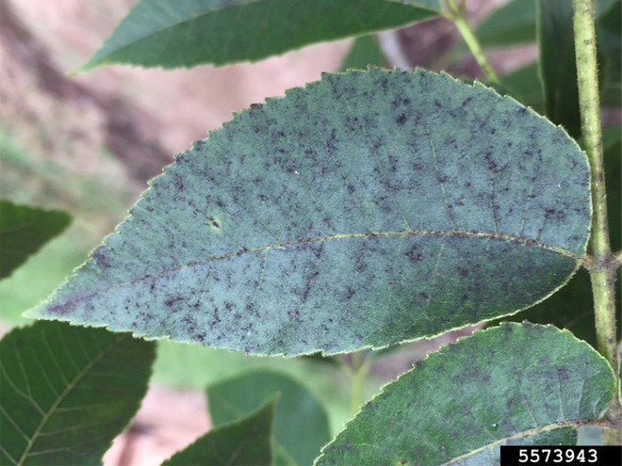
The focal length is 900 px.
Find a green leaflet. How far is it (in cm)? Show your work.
Position in the image: (346, 220)
Opposite edges: (29, 314), (587, 171)
Size in pixels = sqrt((587 - 29)^2 + (314 - 171)^2) = 576 px
True size ≈ 10.3 cm
Distance = focal length * true size / size in pixels = 900 * 10.3 / 576 = 16.1 cm
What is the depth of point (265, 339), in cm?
16.0
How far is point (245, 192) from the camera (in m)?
0.162
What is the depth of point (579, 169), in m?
0.159
